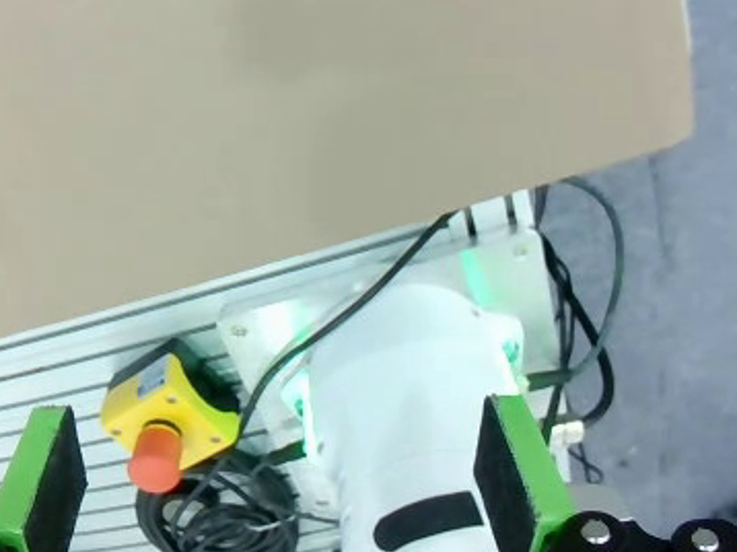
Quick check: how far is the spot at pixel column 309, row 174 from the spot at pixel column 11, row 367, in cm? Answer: roughly 36.3 cm
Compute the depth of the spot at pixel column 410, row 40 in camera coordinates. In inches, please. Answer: roughly 12.0 in
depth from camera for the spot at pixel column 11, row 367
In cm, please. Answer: roughly 55.7 cm
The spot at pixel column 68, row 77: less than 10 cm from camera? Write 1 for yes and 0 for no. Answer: 0
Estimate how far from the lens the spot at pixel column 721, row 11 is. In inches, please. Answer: roughly 47.5 in
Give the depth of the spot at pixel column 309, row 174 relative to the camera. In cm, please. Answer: roughly 33.6 cm
